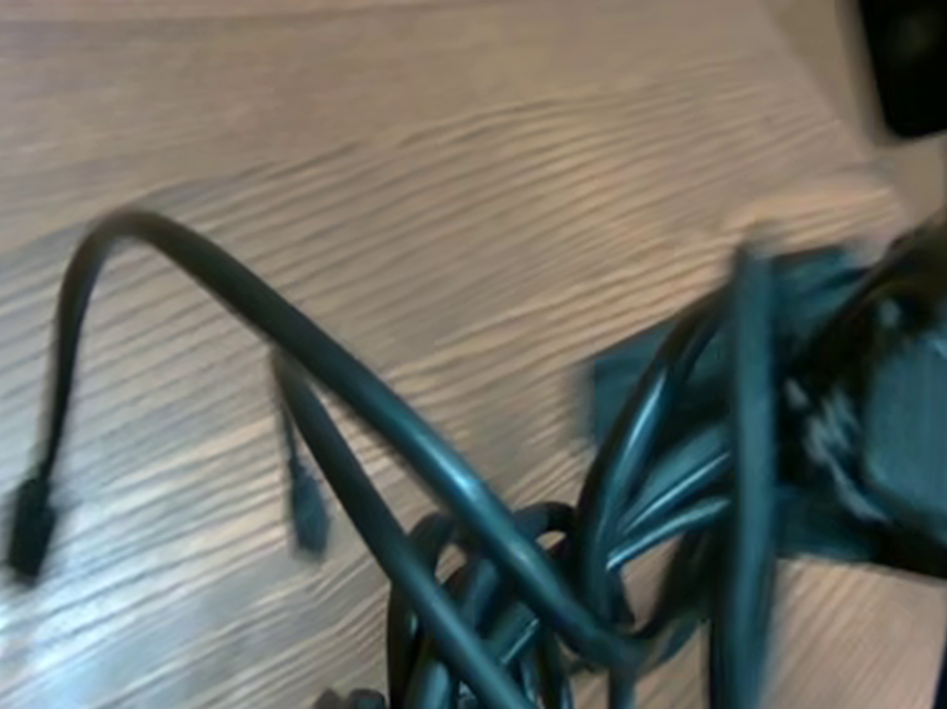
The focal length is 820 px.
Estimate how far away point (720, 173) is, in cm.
58.8
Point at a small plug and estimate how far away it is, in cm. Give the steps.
Position in the image: (31, 525)
Endpoints: (26, 585), (39, 478)
Apparent size = sqrt((39 - 26)**2 + (585 - 478)**2) = 108 px
True size ~ 4.0 cm
Distance = focal length * true size / apparent size = 820 * 4.0 / 108 = 30.4 cm
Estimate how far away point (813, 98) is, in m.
0.70
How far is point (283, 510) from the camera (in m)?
0.34
